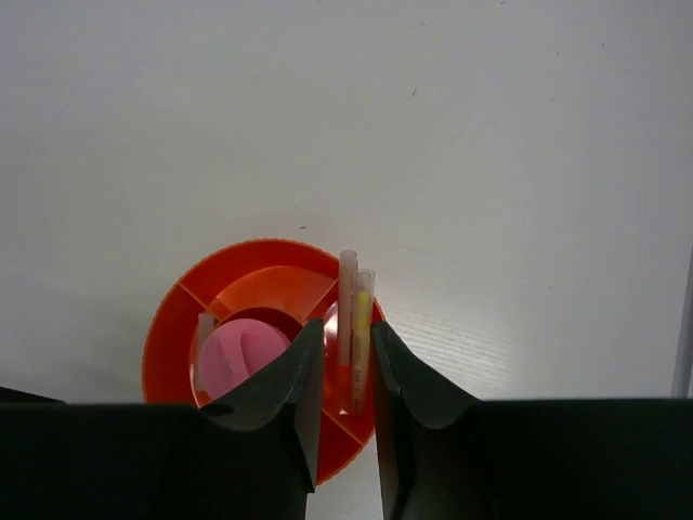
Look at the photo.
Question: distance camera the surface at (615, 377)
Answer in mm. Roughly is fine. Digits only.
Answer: 343

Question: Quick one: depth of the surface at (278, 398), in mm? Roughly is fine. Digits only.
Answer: 80

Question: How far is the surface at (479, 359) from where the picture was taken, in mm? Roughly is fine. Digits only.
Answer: 344

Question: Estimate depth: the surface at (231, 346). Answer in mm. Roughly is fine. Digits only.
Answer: 189

